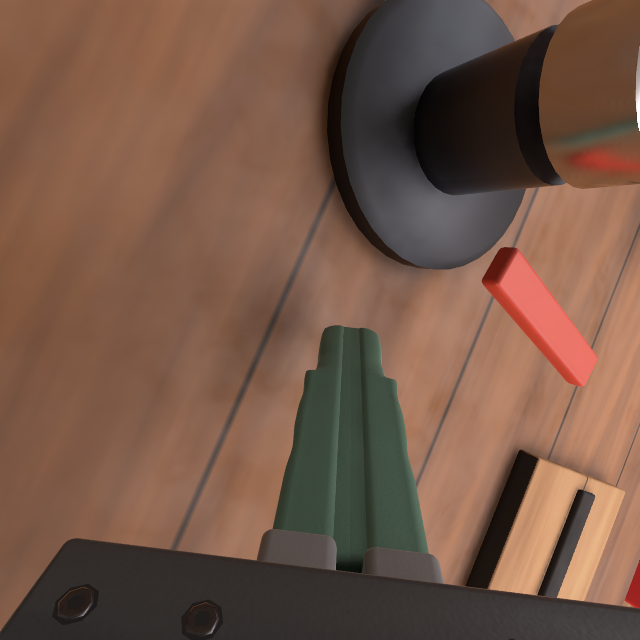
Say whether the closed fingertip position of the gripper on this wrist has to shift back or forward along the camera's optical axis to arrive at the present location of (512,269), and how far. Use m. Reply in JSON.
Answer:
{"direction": "back", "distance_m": 0.022}

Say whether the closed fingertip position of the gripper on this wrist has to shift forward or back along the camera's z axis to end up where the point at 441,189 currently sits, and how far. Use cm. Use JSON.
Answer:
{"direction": "forward", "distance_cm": 2.1}

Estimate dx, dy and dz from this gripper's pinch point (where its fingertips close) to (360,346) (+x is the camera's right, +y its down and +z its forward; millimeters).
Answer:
(3, -1, -20)

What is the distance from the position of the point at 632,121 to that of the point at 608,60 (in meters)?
0.017

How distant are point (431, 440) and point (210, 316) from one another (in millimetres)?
144

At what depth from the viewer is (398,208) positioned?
18.1 cm

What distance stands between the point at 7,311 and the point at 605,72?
0.181 metres

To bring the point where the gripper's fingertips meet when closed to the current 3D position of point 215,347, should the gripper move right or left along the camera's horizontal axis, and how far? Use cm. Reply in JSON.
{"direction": "left", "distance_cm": 5.1}

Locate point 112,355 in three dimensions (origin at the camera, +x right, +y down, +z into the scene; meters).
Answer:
(-0.071, 0.012, 0.146)

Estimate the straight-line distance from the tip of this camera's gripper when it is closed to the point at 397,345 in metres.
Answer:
0.051

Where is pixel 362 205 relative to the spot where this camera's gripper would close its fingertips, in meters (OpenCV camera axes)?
(0.006, -0.057, 0.006)

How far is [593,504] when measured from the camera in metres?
0.316

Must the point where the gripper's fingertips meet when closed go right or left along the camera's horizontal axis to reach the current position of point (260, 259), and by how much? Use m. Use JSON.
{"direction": "left", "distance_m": 0.035}

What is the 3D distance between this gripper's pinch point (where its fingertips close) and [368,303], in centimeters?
3.7

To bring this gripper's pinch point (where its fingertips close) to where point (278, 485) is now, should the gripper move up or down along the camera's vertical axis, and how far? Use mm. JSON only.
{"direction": "down", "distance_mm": 63}

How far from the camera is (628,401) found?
35.0cm

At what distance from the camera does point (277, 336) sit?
0.176m

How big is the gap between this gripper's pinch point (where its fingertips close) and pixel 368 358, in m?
0.028

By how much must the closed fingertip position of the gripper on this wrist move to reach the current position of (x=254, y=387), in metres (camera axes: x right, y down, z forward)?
(-0.038, 0.017, 0.007)

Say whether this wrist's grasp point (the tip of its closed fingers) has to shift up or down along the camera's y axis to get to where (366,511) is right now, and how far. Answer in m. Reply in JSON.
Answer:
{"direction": "down", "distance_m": 0.025}
